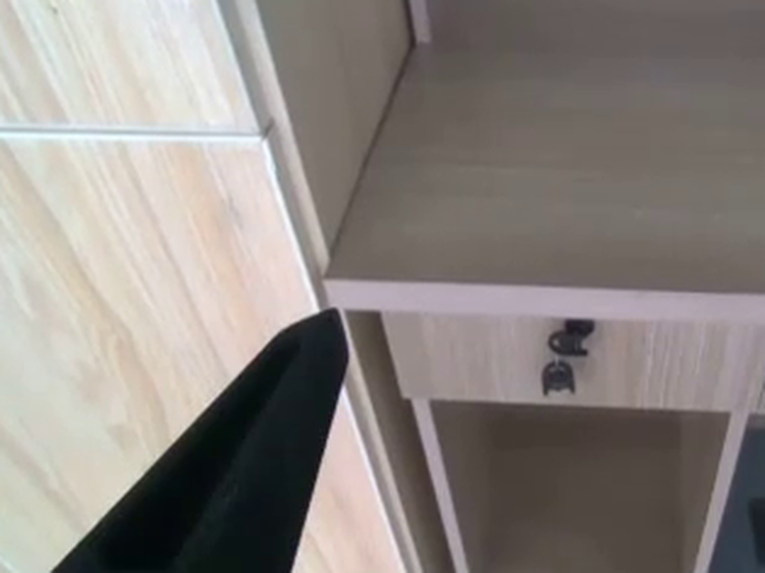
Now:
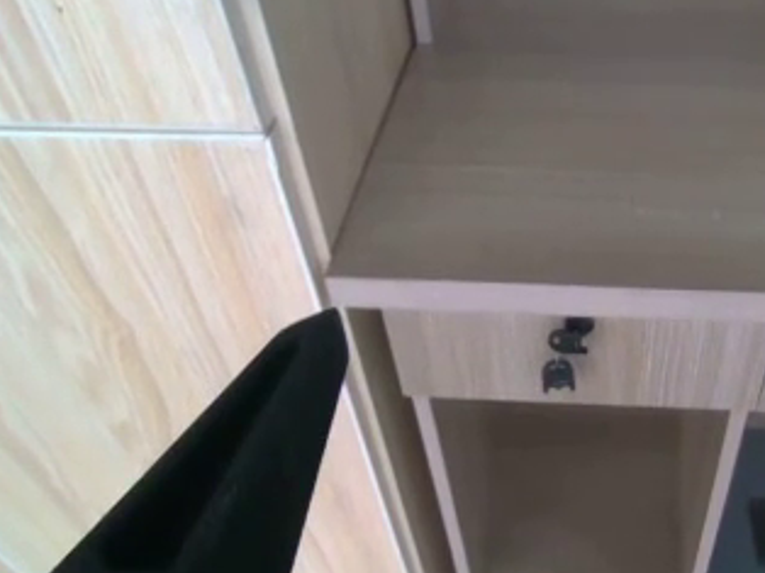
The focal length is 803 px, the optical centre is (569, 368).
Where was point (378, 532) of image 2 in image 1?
[378, 534]
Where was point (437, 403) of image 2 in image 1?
[437, 405]
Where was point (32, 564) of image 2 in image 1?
[31, 565]
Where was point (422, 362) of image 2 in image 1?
[422, 364]
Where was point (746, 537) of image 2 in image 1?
[747, 538]
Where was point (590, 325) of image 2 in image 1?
[590, 327]
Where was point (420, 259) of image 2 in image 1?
[419, 261]
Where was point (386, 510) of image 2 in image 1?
[385, 512]
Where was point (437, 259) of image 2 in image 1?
[436, 261]
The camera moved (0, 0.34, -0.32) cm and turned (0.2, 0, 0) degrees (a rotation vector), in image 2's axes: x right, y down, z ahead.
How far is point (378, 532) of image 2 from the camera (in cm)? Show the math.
Match in image 1: (378, 534)
Lens distortion: small
With the camera's turn undone = (378, 534) rotated by (-0.2, 0, 0) degrees = (378, 537)
Parallax in y = 537 - 532 = 5 px, too small to triangulate
Estimated depth ≈ 74.6 cm
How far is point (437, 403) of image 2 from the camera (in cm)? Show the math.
Match in image 1: (437, 405)
Lens distortion: small
With the camera's turn undone = (437, 405) rotated by (-0.2, 0, 0) degrees = (437, 408)
Parallax in y = 408 - 403 = 5 px, too small to triangulate
Estimated depth ≈ 67.8 cm
